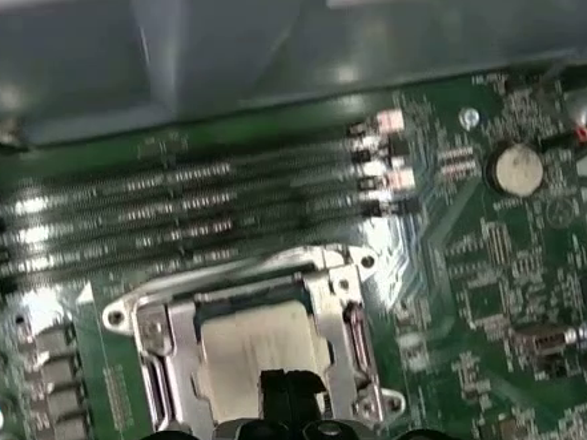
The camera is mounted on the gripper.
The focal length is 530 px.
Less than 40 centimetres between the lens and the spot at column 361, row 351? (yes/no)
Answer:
yes
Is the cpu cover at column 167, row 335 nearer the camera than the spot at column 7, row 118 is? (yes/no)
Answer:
no
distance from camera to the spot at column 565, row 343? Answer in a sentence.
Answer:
From the viewpoint of this photo, the spot at column 565, row 343 is 20.9 centimetres away.
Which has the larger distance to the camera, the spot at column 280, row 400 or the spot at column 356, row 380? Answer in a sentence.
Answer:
Ranking the spot at column 280, row 400 and the spot at column 356, row 380 by depth, the farther comes out as the spot at column 356, row 380.
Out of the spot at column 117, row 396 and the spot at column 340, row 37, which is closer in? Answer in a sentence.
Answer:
Of the two, the spot at column 117, row 396 and the spot at column 340, row 37, the one nearest the camera is the spot at column 340, row 37.
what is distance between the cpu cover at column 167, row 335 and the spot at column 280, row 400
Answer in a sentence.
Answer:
Measured in 3D, the distance from the cpu cover at column 167, row 335 to the spot at column 280, row 400 is 6.4 centimetres.
